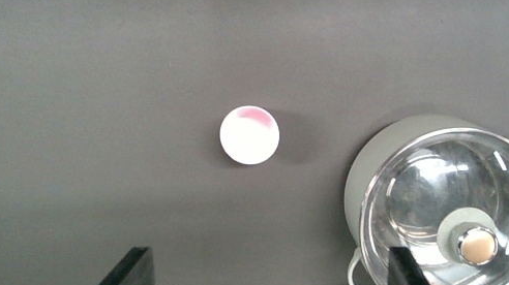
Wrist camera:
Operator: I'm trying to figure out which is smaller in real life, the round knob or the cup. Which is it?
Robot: round knob
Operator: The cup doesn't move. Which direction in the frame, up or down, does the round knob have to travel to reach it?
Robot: up
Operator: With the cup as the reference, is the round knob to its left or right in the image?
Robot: right
